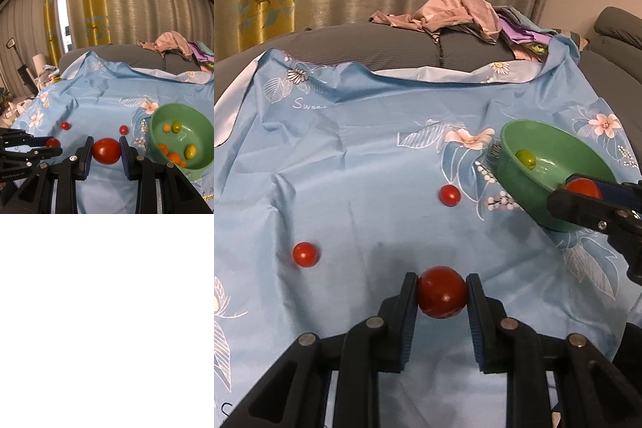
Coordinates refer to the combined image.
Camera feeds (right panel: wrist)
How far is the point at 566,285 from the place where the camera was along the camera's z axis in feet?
0.682

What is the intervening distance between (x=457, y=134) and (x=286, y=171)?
278 millimetres

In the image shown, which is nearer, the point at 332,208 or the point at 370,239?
the point at 370,239

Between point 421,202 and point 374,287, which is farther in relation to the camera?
point 421,202

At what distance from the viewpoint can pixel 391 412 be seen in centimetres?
13.0

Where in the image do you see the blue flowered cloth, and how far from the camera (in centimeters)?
[355,158], 31.8 centimeters

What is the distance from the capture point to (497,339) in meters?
0.068

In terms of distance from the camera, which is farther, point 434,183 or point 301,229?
point 434,183

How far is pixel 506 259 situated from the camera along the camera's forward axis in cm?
24.2

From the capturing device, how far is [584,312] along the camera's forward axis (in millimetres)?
196

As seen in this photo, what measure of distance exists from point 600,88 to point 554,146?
0.562 meters

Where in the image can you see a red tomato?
[443, 292]

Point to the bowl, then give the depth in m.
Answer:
(556, 144), 0.359 m

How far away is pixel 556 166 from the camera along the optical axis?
37.5cm

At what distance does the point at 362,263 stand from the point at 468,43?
0.690 meters

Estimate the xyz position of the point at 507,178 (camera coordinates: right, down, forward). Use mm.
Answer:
(104, -47, 282)

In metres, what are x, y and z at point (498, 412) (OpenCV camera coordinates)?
(0.059, 0.175, 0.135)

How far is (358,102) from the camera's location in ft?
1.608

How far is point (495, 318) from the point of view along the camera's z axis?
3.09 inches
